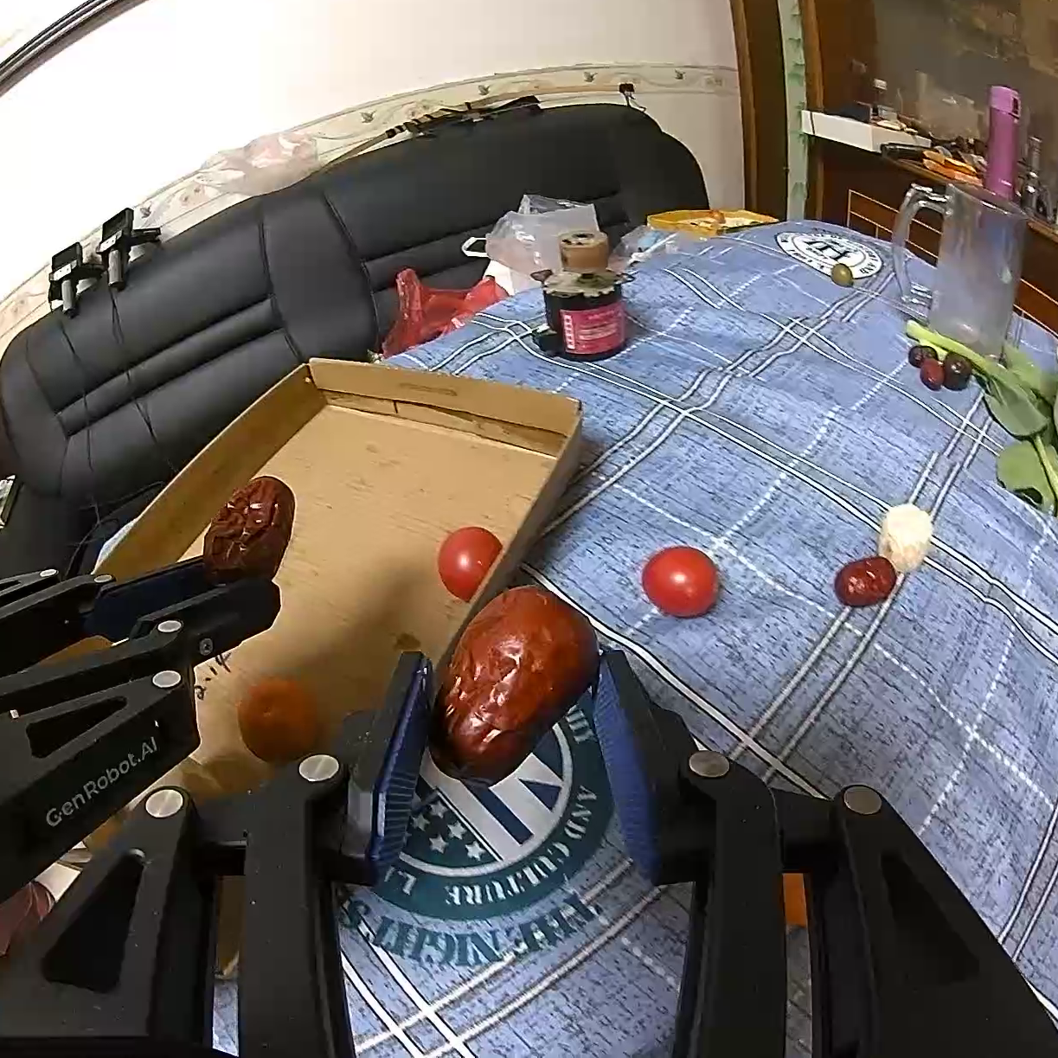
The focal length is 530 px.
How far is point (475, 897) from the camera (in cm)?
15.6
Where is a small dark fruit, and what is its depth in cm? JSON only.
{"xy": [867, 580], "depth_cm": 19.5}
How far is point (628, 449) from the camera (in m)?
0.298
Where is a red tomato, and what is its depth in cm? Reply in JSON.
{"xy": [679, 580], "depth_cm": 20.9}
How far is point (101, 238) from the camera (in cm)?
81.1
